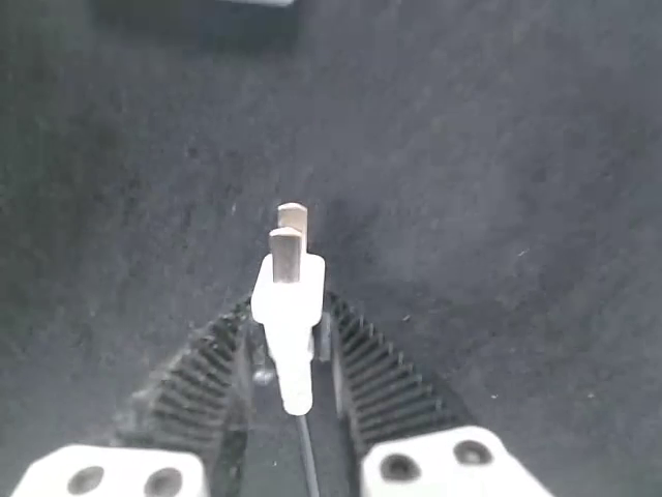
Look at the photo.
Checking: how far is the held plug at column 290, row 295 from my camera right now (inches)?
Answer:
4.1 inches.
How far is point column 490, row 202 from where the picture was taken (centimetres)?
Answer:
12.2 centimetres.
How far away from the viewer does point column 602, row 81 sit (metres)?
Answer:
0.114 metres.
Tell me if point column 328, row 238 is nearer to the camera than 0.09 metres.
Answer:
No.
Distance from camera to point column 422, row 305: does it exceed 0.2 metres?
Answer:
No.
